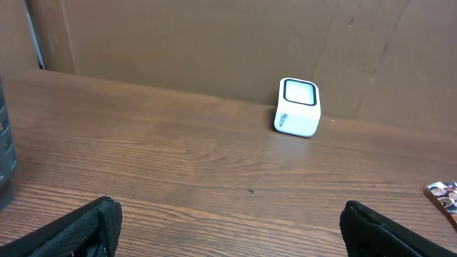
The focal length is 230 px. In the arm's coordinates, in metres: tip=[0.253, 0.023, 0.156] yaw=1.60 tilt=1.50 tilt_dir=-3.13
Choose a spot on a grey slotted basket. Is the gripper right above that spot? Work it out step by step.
Grey slotted basket: at (5, 140)
Going straight down, the gripper lands: below the image
Error right in the image ≈ -0.222 m
Error up in the image ≈ 0.138 m
Image right, in the arm's axes = (cos(yaw), sin(yaw)) = (cos(1.60), sin(1.60)) = (-0.029, 1.000)
Image up, in the arm's axes = (-sin(yaw), cos(yaw)) = (-1.000, -0.029)
Move = error right × image right + error up × image up = -0.222 × (-0.029, 1.000) + 0.138 × (-1.000, -0.029) = (-0.132, -0.226) m
Goal = tip + move = (0.253, 0.023) + (-0.132, -0.226) = (0.121, -0.203) m
Length of the move = √((-0.132)² + (-0.226)²) = 0.262 m
Lined up (within 0.02 m)? 0.262 ≥ 0.02, so no
